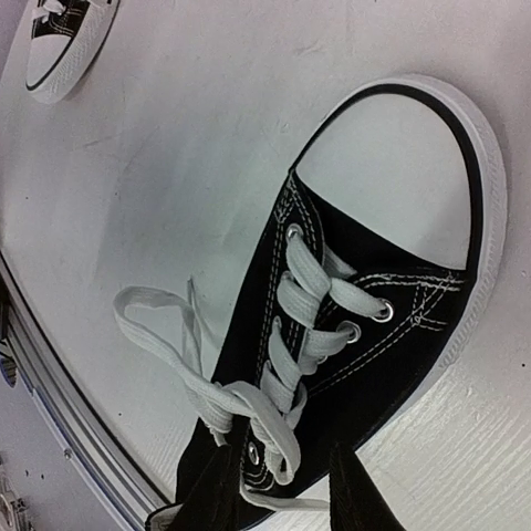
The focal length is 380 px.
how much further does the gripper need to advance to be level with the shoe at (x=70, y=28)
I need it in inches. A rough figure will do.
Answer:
9in forward.
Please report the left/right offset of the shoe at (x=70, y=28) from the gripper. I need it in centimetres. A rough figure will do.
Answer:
17cm left, roughly.
